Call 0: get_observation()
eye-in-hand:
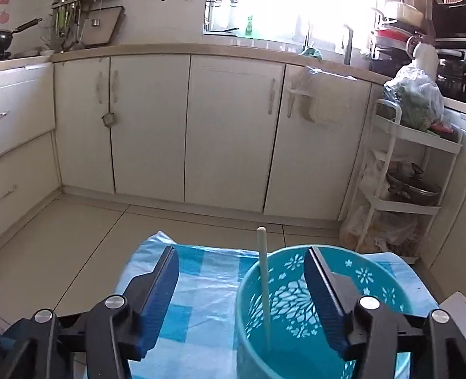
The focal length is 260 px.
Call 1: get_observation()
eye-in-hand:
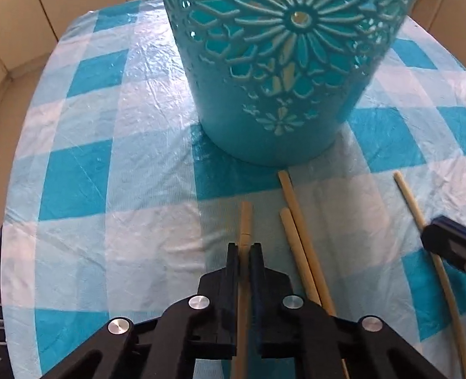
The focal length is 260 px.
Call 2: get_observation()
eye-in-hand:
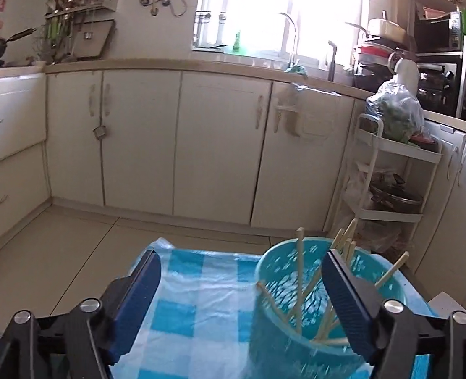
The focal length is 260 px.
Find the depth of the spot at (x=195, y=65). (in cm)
95.2 centimetres

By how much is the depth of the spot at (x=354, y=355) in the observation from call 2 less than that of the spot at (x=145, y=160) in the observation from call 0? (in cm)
99.9 centimetres

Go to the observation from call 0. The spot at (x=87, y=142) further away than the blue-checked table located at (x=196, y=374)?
Yes

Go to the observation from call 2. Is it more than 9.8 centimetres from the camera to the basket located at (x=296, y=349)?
Yes

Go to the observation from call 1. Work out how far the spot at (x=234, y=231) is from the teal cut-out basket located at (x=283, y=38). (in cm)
9.7 centimetres

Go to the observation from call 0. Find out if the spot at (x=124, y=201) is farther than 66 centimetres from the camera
Yes

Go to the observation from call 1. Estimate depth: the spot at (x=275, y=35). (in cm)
6.9 centimetres

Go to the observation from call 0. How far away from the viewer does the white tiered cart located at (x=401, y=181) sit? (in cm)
86.1 centimetres

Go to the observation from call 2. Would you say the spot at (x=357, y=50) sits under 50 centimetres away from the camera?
No

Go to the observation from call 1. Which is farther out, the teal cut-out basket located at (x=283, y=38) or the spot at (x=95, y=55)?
The spot at (x=95, y=55)

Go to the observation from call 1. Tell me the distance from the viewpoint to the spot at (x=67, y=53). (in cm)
21.2 centimetres

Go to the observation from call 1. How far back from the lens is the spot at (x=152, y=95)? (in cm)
18.0 centimetres

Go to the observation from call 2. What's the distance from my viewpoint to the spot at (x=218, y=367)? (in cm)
24.6 centimetres

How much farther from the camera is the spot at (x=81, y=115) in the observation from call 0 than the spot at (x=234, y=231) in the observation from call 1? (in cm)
90.0 centimetres

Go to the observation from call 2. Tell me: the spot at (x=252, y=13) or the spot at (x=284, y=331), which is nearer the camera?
The spot at (x=284, y=331)

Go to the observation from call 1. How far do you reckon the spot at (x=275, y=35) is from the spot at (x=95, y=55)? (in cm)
22.0 centimetres

